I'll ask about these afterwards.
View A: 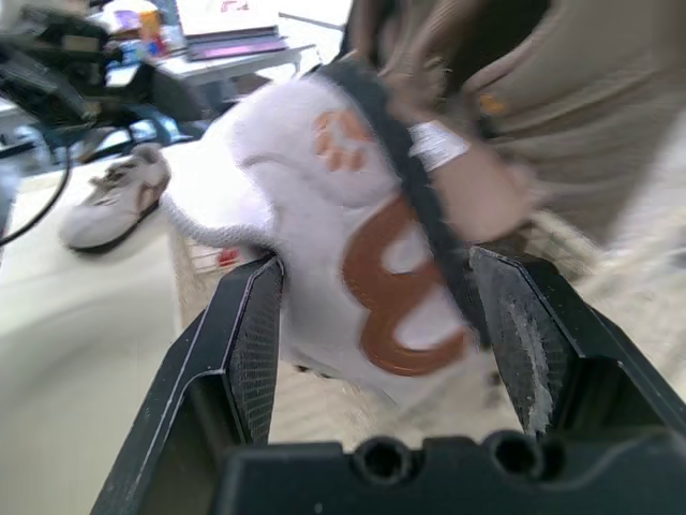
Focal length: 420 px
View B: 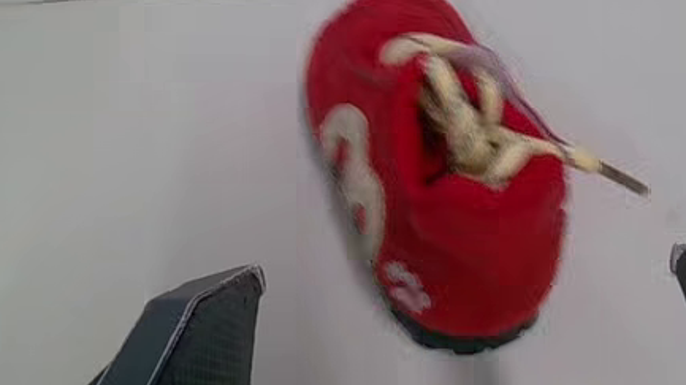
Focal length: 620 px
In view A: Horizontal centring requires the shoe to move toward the right.
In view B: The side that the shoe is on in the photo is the right.
